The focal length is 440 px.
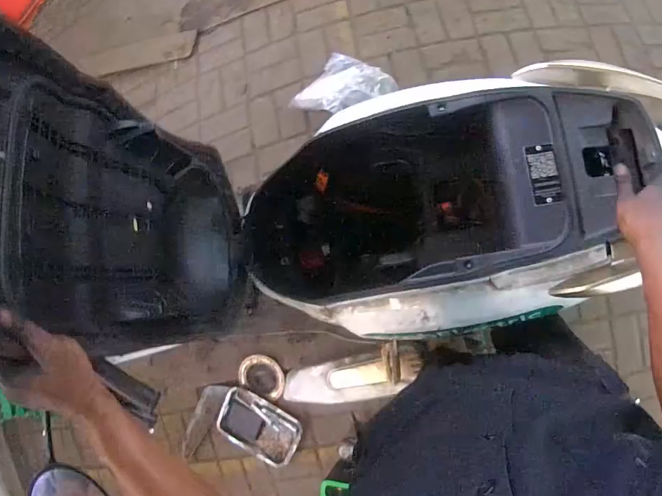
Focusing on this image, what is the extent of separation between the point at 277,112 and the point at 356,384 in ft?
3.272

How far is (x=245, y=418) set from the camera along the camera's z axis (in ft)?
4.825

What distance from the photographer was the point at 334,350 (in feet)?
4.495

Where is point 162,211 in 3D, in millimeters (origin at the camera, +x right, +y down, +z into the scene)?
(-252, -59, 612)

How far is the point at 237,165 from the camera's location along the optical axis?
5.153 feet

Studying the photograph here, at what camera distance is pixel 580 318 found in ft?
3.970

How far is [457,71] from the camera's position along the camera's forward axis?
137.0 cm

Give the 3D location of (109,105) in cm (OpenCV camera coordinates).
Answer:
(-29.0, -18.9, 48.9)

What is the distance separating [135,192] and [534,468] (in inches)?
21.37

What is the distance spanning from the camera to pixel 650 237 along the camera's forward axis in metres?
0.403

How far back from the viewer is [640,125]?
466 mm

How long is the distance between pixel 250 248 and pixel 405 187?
33.6 cm

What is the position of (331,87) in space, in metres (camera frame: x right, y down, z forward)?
(-0.016, -0.545, 1.413)

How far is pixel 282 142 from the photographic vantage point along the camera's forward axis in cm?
155.0

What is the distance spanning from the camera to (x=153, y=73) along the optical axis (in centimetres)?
175.8
